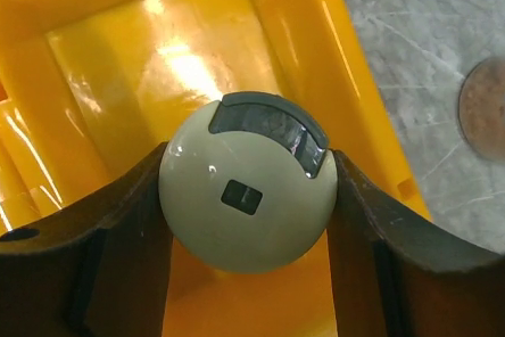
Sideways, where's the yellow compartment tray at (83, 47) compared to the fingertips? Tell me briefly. Approximately 0.086 metres to the left.
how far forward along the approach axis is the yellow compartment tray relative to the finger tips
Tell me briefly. Roughly 0.073 metres ahead of the tips.
